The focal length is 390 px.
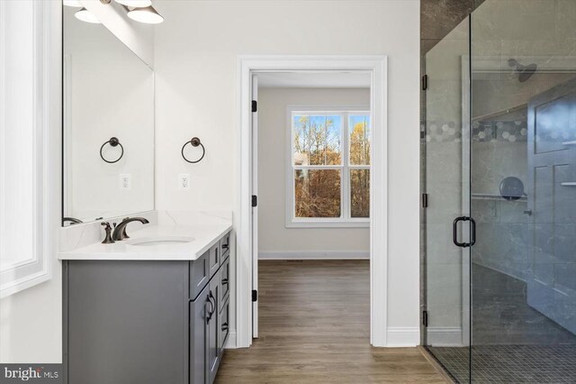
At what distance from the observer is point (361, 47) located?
288 centimetres

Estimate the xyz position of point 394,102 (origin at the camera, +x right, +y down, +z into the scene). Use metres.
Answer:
(0.79, -0.66, 2.88)

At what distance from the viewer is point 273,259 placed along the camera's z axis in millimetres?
6129

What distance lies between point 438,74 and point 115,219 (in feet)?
7.46

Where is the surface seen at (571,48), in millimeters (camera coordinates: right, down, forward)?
(1132, -573, 1551)

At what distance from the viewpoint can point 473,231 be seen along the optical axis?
220 centimetres

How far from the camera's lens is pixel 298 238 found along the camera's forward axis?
617 cm

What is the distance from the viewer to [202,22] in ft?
9.39

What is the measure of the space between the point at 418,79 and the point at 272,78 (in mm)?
2974

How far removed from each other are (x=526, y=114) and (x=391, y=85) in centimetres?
123

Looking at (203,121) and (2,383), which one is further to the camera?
(203,121)

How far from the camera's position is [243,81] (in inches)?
112

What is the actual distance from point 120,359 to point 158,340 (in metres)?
0.19

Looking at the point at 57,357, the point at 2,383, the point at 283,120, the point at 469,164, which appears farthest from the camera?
the point at 283,120

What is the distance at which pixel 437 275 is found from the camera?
265 centimetres

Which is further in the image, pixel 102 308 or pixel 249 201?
pixel 249 201

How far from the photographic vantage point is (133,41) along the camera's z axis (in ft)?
8.25

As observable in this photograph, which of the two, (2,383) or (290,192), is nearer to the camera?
(2,383)

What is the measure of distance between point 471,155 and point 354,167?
4.03 metres

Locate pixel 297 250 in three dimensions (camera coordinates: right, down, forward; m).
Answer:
(0.15, 0.92, 6.17)

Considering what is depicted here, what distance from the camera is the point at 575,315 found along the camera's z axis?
1.58 m

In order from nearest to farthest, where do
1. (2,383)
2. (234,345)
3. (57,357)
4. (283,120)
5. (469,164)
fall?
(2,383) < (57,357) < (469,164) < (234,345) < (283,120)

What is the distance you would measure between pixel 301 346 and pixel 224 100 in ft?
6.22
